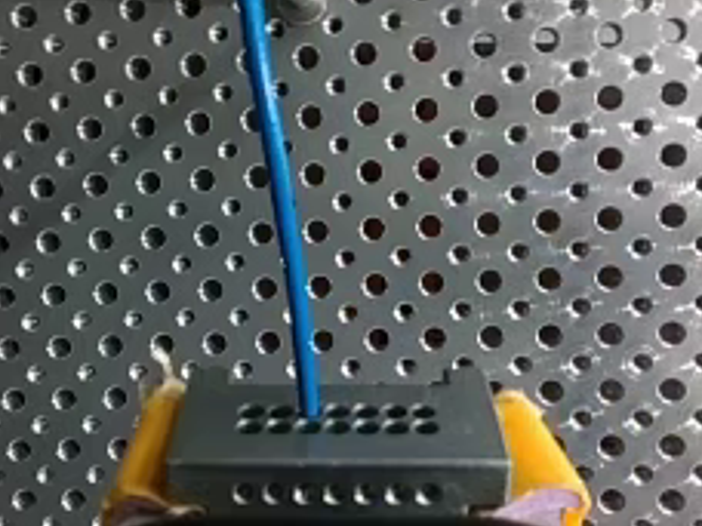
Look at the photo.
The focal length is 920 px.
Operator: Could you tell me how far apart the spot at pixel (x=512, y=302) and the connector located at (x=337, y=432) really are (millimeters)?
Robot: I'd say 219 millimeters.
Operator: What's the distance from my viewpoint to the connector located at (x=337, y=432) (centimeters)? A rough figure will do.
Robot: I'd estimate 11 centimeters.
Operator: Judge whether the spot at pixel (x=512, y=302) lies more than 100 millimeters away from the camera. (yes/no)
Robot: Yes
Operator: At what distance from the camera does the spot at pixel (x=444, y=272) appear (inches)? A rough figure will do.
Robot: Estimated at 13 inches.
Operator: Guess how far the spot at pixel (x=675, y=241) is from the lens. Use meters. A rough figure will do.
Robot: About 0.32 meters.
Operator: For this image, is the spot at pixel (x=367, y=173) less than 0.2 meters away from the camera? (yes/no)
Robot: No
